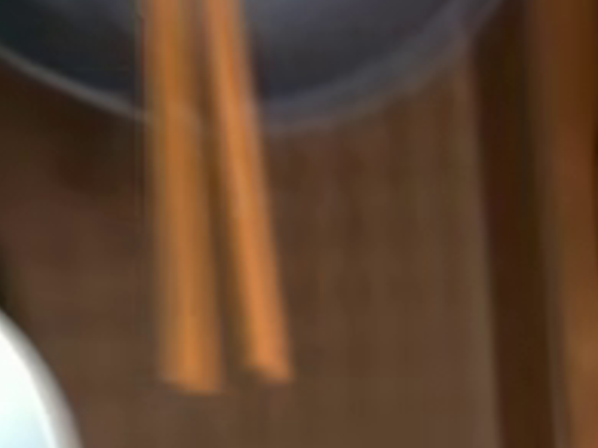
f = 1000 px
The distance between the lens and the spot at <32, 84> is 24.9 cm.
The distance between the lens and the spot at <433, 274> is 31.8 cm.
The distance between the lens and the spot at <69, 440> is 25.3 cm.
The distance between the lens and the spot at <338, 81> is 23.9 cm.
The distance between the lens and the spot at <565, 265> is 34.7 cm.
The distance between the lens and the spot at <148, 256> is 26.6 cm.
